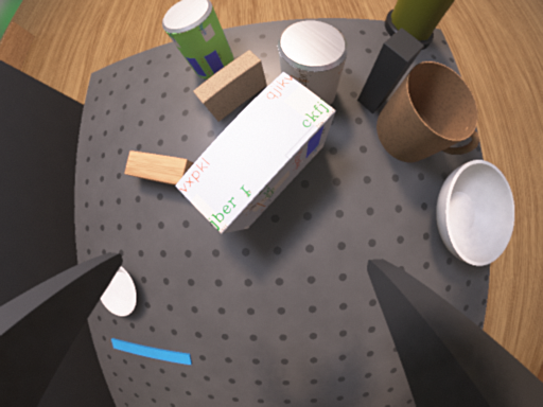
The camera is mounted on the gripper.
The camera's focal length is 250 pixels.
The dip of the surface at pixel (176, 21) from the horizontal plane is 0°.
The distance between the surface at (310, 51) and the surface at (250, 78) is 4 inches.
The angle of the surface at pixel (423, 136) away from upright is 0°.
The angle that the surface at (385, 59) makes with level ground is 90°.
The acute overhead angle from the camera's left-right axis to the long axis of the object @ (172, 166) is 12°.
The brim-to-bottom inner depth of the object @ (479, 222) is 2 inches.
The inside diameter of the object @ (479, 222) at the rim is 5 inches.
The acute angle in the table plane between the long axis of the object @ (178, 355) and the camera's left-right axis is 4°.
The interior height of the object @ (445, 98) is 4 inches.
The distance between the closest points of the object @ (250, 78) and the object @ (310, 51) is 1 inch.
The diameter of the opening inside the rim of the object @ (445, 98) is 4 inches.
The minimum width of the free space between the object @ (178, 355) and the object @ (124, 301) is 3 inches.
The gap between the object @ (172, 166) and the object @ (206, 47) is 5 inches.
